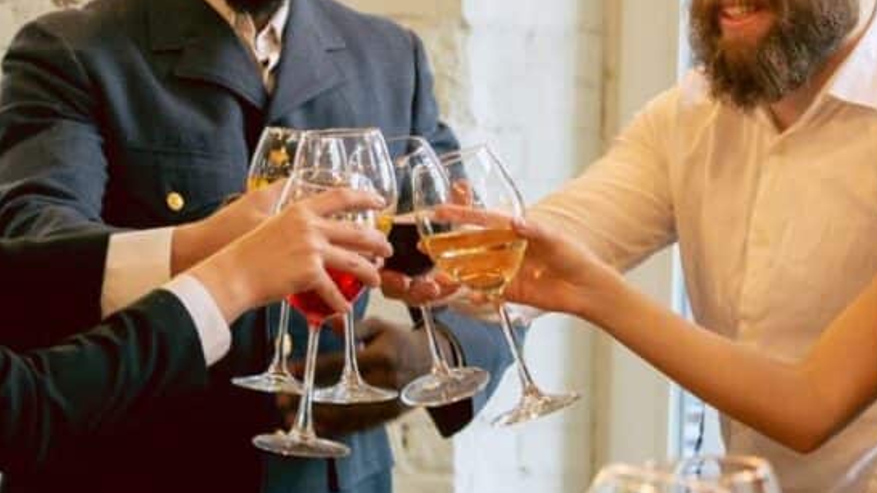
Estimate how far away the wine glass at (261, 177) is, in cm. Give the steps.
Endpoints: (268, 128), (265, 394)
Actual size ≈ 29.3 cm
Apparent size = √((268 − 265)² + (394 − 128)²) = 266 px
Focal length ≈ 2480 px
Depth = focal length × actual size ÷ apparent size = 2480 × 29.3 ÷ 266 = 273.2 cm
